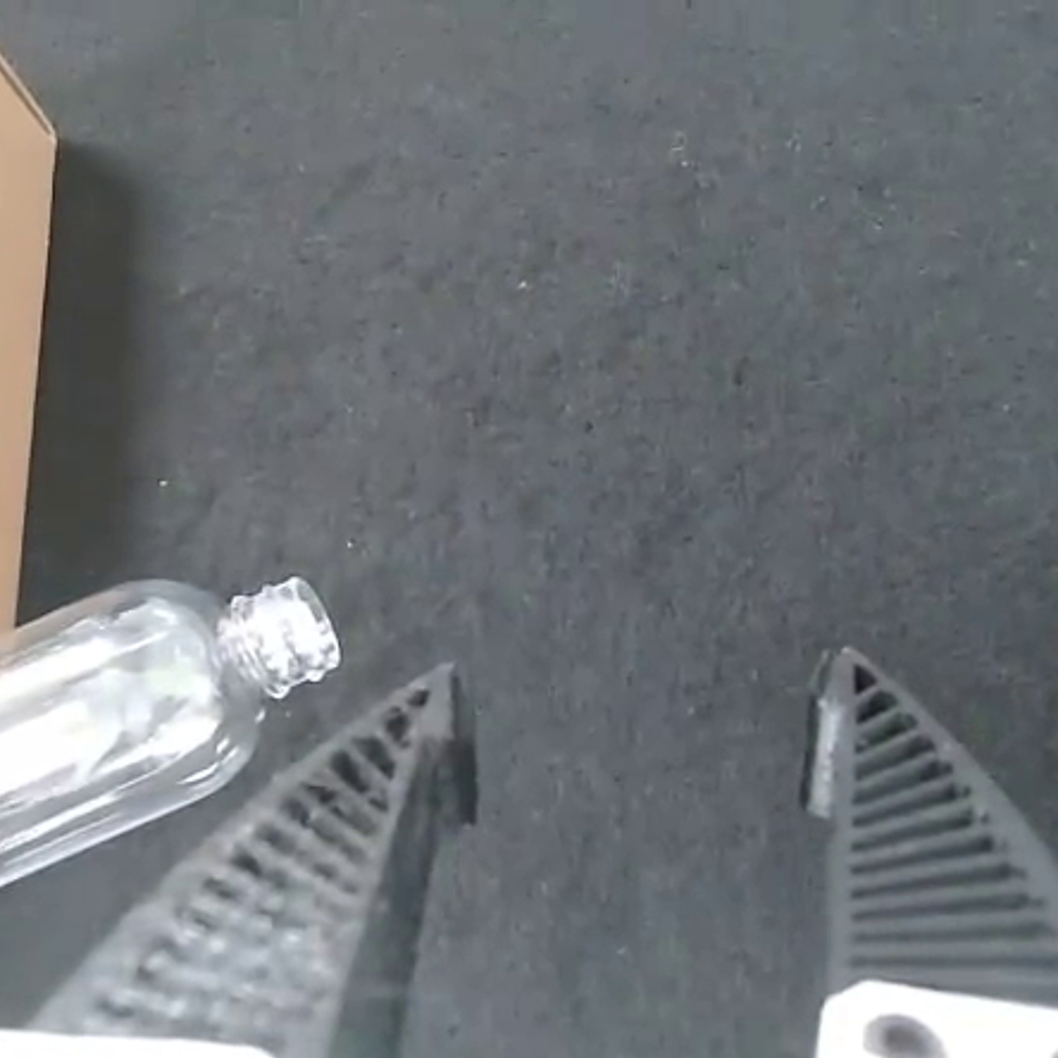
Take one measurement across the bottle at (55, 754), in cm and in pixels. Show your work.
Real size ≈ 4.2 cm
Edge pixels: (4, 637), (94, 842)
Size in pixels = √((94 - 4)² + (842 - 637)²) = 224 px
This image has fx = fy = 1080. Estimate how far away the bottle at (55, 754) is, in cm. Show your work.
Distance = focal length × real size / size in pixels = 1080 × 4.2 / 224 = 20.2 cm
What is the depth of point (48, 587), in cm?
24.2
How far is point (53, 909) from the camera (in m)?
0.212
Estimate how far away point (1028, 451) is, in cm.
21.4
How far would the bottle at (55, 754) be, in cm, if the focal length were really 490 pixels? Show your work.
Distance = focal length × real size / size in pixels = 490 × 4.2 / 224 = 9.2 cm
